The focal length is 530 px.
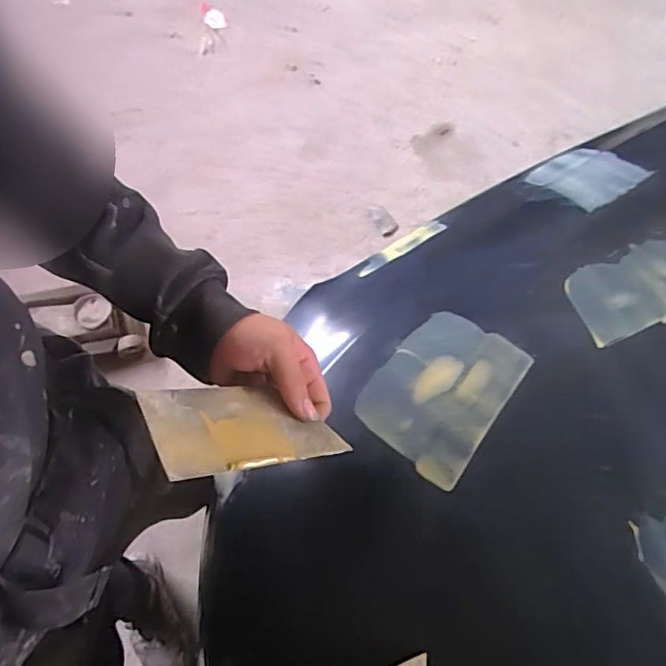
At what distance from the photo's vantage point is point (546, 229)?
2.089 feet

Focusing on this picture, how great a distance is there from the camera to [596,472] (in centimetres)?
51.5

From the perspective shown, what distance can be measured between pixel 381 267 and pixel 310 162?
4.968ft

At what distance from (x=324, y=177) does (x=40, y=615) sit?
189.3 centimetres

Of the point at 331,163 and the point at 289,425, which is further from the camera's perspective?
the point at 331,163

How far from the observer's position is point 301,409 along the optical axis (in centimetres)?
41.0

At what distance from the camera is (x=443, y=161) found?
7.134ft

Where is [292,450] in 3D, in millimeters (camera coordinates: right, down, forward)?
(-29, 83, 377)

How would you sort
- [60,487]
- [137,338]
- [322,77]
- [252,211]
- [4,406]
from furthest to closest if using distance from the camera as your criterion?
[322,77] > [252,211] > [137,338] > [60,487] > [4,406]

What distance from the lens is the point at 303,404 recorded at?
41.0cm

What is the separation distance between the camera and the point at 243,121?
2.048m

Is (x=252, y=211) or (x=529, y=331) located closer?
(x=529, y=331)

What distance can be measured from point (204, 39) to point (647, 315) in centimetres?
234.7

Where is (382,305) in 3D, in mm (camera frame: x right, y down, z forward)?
(58, -32, 627)

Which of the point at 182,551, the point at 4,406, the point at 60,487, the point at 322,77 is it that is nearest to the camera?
the point at 4,406

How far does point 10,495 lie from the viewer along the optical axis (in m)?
0.296

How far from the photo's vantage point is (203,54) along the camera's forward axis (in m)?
2.306

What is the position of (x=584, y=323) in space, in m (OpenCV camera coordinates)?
(0.269, -0.011, 0.569)

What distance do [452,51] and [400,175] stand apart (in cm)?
84.9

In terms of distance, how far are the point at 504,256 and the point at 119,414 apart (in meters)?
0.447

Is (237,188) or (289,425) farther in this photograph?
(237,188)

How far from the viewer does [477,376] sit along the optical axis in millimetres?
550

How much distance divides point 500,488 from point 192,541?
3.489 ft
